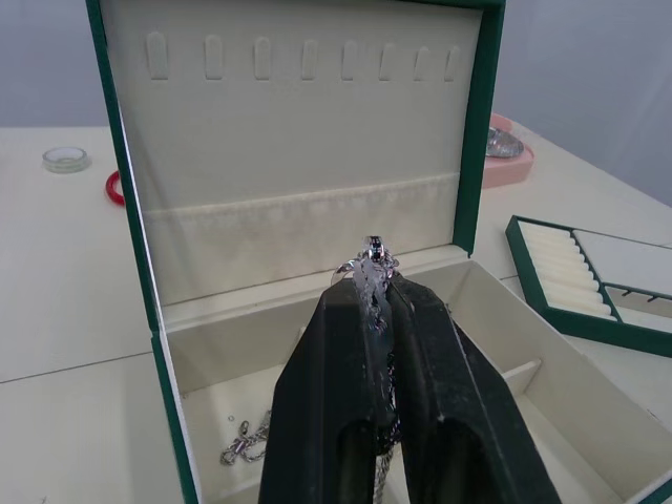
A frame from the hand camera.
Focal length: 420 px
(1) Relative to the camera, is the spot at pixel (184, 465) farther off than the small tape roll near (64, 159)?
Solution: no
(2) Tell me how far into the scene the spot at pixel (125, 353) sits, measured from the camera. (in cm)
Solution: approximately 26.9 cm
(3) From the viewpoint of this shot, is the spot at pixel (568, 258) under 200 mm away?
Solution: no
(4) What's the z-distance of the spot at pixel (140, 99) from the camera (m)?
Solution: approximately 0.193 m
